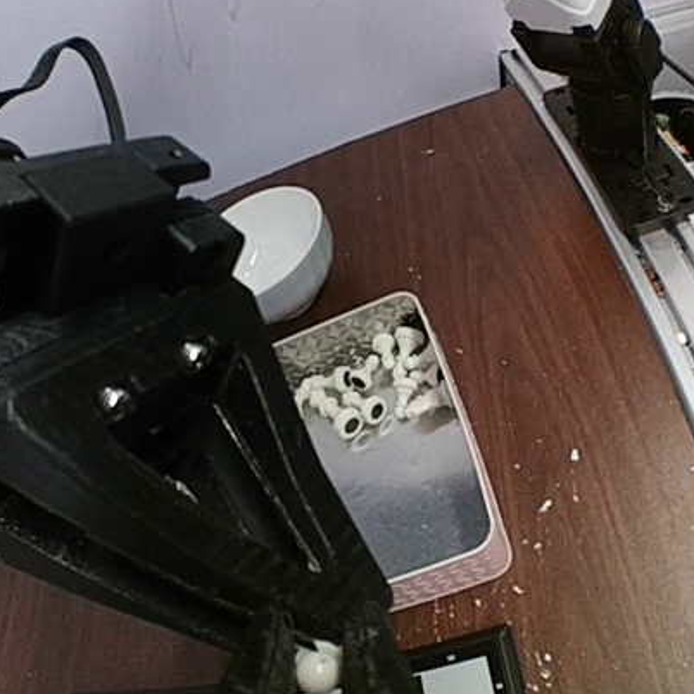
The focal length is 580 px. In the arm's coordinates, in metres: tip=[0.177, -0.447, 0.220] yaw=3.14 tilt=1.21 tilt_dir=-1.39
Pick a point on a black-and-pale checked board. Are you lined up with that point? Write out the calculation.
Black-and-pale checked board: at (472, 681)
Going straight down, the gripper lands at: (321, 630)
Gap right in the image ≈ -0.013 m (measured parallel to the ground, though from here the point appears right of the landing spot)
Gap up in the image ≈ 0.012 m (measured parallel to the ground, though from here the point appears below the landing spot)
Image right, in the arm's axes = (cos(yaw), sin(yaw)) = (cos(3.14), sin(3.14)) = (-1.000, 0.002)
Image up, in the arm's axes = (-sin(yaw), cos(yaw)) = (-0.002, -1.000)
Move = gap right × image right + gap up × image up = -0.013 × (-1.000, 0.002) + 0.012 × (-0.002, -1.000) = (0.013, -0.012) m
Target = tip + move = (0.177, -0.447) + (0.013, -0.012) = (0.190, -0.459) m
Distance to move = √(0.013² + (-0.012)²) = 0.018 m
Lined up (within 0.02 m)? 0.018 < 0.02, so yes
